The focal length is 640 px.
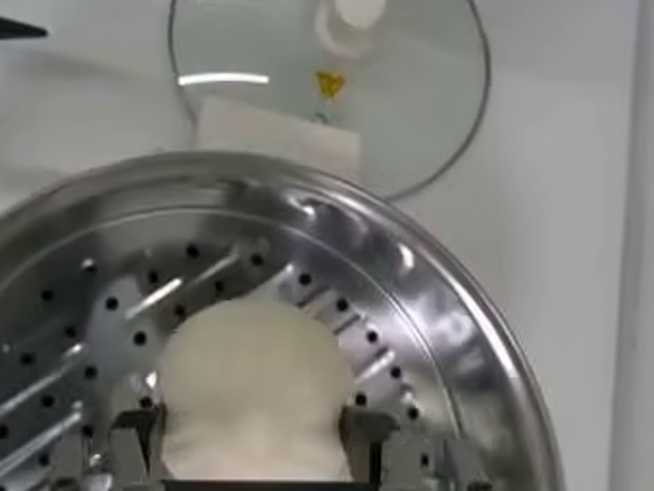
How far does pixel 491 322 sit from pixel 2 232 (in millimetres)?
213

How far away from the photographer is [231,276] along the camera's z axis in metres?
0.329

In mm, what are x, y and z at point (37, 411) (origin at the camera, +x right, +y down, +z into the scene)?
(-139, 80, 287)

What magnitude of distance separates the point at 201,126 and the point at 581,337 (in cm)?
36.1

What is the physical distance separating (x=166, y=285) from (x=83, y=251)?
45 mm

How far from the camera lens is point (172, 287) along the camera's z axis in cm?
32.0

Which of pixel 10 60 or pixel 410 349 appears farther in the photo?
pixel 10 60

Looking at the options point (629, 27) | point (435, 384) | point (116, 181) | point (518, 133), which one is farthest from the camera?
point (629, 27)

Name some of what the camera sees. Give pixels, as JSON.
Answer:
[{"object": "baozi", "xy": [251, 387]}]

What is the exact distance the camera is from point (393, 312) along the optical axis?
331 millimetres

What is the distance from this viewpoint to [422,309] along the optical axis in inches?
12.48

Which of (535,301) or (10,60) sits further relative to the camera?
(535,301)

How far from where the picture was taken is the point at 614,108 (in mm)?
640

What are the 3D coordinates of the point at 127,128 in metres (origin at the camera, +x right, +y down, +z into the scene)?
(-0.162, -0.095, 0.504)

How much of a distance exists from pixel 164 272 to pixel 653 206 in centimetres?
46.0

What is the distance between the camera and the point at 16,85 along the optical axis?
487 mm

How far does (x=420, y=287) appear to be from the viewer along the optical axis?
309 mm

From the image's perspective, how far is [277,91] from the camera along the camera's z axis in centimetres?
53.1
